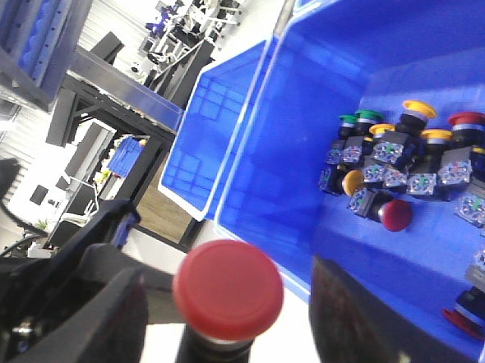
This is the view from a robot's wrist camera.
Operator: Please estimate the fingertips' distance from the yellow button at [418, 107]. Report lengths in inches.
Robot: The yellow button at [418, 107] is 16.3 in away.
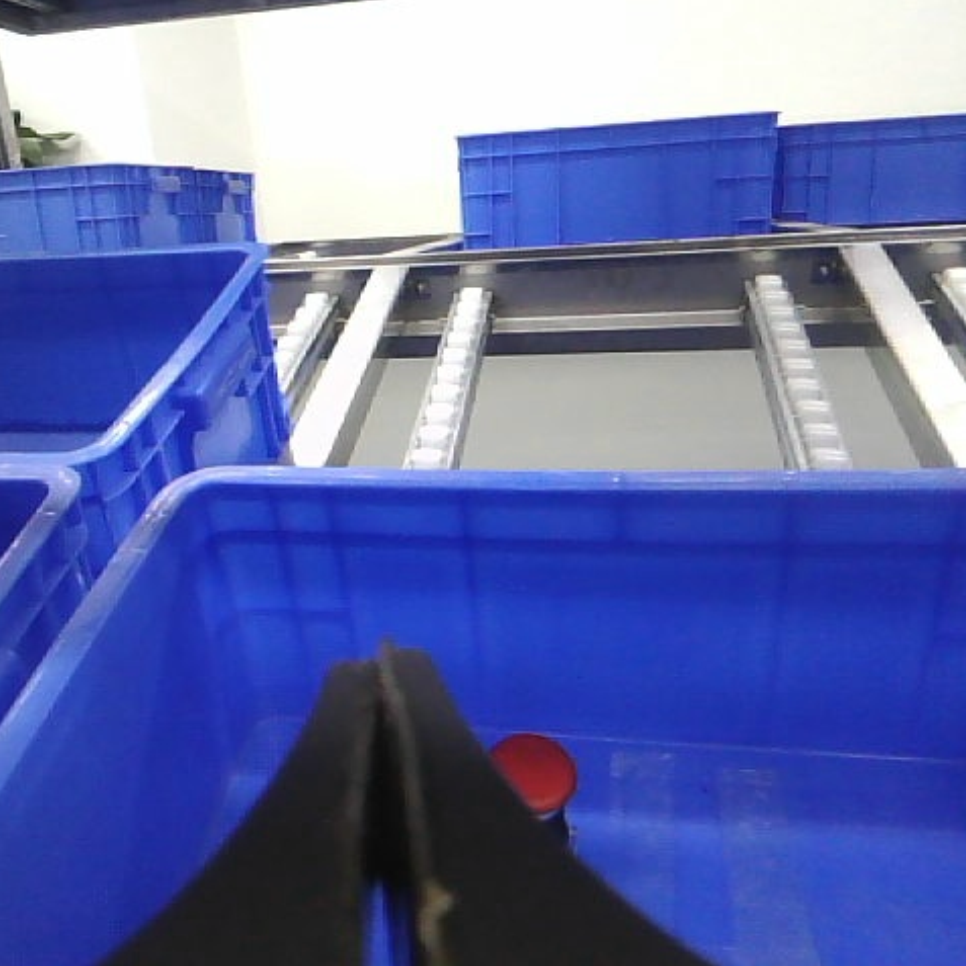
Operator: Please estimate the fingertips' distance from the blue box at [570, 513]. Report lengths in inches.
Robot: The blue box at [570, 513] is 13.1 in away.
